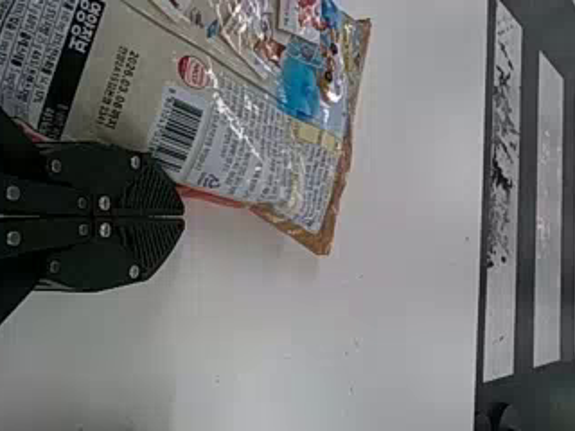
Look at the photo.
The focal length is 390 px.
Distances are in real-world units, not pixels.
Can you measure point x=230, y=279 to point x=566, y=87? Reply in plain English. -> Estimated: 3885 millimeters.
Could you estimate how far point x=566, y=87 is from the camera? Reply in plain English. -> I'd say 3121 millimeters.
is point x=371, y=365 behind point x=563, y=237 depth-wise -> No
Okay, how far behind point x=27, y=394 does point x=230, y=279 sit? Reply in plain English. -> Something like 67 millimeters.
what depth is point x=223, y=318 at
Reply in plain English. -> It's 240 millimeters away.
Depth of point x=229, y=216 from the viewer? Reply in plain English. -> Around 245 millimeters.
